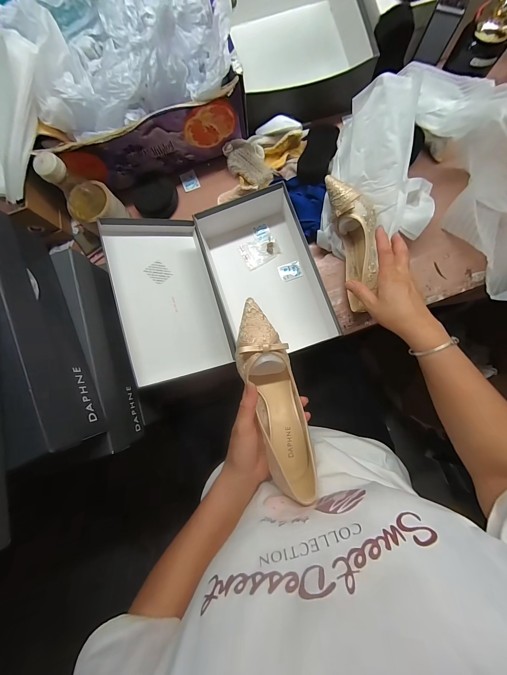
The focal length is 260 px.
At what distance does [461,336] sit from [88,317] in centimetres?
124.7

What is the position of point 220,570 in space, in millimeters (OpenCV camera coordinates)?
(-29, 204, 230)

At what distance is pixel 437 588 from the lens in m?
0.174

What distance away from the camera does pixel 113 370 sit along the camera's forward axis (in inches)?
15.53

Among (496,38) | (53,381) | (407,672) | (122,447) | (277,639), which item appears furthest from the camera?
(496,38)

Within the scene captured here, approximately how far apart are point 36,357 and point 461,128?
0.676 metres

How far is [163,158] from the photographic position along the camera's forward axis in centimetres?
54.0

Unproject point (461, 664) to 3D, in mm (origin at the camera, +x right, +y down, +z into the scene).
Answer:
(111, 175, 141)

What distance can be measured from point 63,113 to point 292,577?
0.727m

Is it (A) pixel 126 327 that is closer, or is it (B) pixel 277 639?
(B) pixel 277 639

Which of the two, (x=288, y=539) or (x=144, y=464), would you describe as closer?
(x=288, y=539)

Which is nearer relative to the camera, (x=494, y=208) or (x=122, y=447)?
(x=122, y=447)

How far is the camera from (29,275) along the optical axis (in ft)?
1.063

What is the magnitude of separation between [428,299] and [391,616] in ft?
1.648

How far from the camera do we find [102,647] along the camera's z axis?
249mm

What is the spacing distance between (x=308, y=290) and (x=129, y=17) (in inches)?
22.39

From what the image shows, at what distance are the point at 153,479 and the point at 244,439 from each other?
0.595 feet

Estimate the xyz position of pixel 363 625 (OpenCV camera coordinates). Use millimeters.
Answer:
(68, 180, 164)

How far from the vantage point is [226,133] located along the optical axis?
0.527 meters

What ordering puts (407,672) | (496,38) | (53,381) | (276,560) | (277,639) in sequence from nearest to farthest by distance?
(407,672)
(277,639)
(276,560)
(53,381)
(496,38)

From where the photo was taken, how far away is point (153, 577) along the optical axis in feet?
0.989

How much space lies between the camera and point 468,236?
1.571ft

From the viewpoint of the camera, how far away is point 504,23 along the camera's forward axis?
426mm
